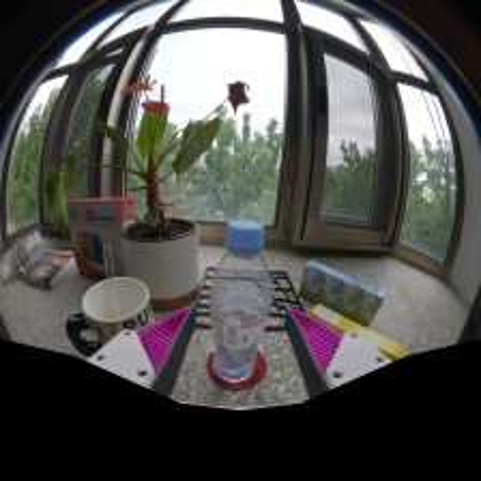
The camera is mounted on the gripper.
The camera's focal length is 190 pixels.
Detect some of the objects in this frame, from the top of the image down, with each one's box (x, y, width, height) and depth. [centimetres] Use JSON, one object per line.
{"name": "potted plant", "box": [45, 82, 204, 229], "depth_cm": 29.9}
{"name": "red white box", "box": [69, 198, 66, 81], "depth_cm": 34.1}
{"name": "clear plastic water bottle", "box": [210, 221, 65, 161], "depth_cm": 15.4}
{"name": "white flower pot", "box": [120, 221, 80, 90], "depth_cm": 31.6}
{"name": "blue green tissue pack", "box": [298, 260, 86, 66], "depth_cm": 35.3}
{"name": "black metal rack", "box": [195, 266, 110, 65], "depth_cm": 41.9}
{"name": "white mug", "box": [67, 277, 83, 79], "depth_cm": 20.1}
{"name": "red round coaster", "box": [206, 352, 60, 39], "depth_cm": 23.5}

